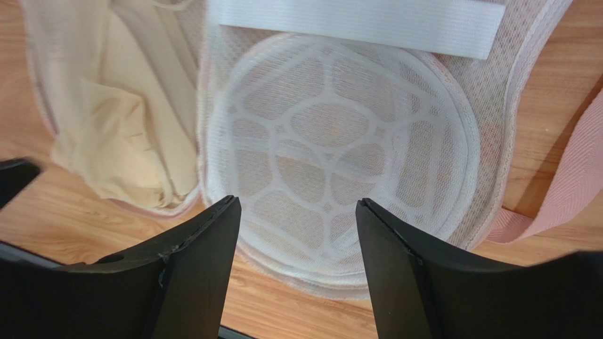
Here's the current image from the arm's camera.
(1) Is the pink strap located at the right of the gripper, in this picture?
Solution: Yes.
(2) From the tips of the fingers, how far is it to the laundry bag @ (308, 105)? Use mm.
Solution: 59 millimeters.
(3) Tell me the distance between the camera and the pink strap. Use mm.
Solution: 151 millimeters.
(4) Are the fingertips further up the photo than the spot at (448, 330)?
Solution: Yes.
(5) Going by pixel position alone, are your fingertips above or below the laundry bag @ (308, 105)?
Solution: Below.
